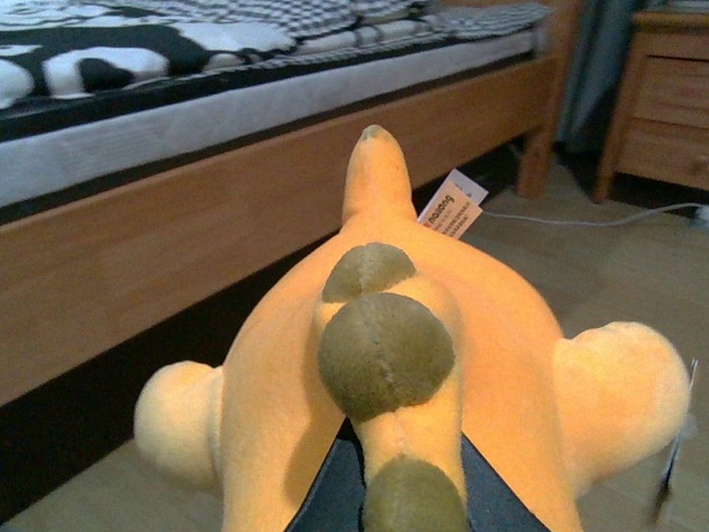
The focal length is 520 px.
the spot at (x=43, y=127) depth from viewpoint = 49 cm.
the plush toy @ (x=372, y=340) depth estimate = 7 cm.
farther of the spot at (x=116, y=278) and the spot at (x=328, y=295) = The spot at (x=116, y=278).
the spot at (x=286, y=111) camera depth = 71 cm.
